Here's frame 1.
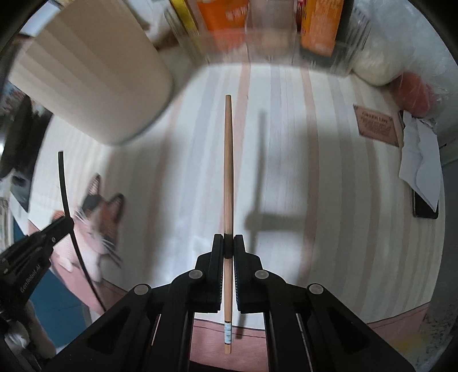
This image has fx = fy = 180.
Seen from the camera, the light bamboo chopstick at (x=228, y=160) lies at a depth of 131mm.
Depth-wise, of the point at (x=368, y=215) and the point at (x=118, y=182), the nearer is the point at (x=368, y=215).
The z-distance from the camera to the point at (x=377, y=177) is 148mm.
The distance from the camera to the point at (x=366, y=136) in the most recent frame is 159mm.
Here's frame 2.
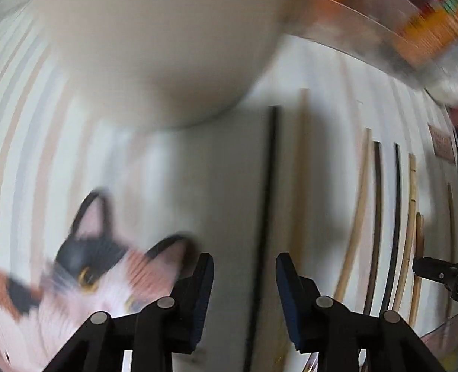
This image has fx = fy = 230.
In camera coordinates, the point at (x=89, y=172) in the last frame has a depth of 152mm.
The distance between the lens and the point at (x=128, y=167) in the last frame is 158mm.
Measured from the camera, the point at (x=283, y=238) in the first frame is 155mm away.
